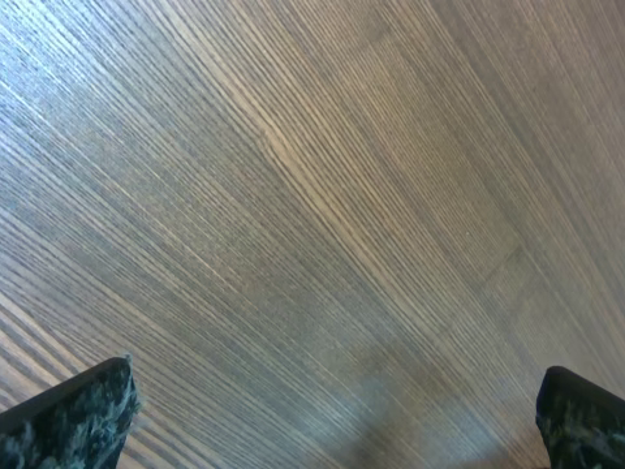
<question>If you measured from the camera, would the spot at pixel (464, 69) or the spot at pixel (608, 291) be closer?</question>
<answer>spot at pixel (464, 69)</answer>
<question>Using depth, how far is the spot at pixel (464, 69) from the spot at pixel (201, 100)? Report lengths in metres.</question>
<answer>0.157</answer>
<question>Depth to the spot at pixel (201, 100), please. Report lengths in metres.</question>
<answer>0.198</answer>
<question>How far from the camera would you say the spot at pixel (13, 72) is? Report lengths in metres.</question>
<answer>0.172</answer>
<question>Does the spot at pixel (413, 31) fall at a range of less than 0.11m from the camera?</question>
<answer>No.</answer>
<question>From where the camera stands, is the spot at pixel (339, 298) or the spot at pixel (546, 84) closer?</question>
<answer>spot at pixel (339, 298)</answer>
